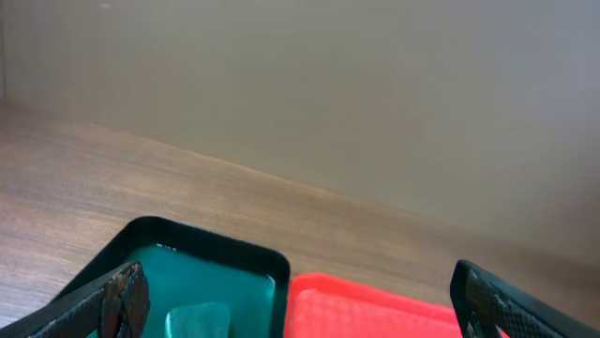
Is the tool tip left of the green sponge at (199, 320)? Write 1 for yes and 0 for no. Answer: 0
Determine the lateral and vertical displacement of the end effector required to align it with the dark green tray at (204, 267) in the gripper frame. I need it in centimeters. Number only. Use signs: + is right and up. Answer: -11.2, -18.5
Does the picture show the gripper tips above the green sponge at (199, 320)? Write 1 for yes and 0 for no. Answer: 1
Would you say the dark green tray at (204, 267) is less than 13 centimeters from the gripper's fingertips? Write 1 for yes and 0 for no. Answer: 0
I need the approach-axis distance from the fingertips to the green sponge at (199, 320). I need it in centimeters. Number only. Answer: 10.8
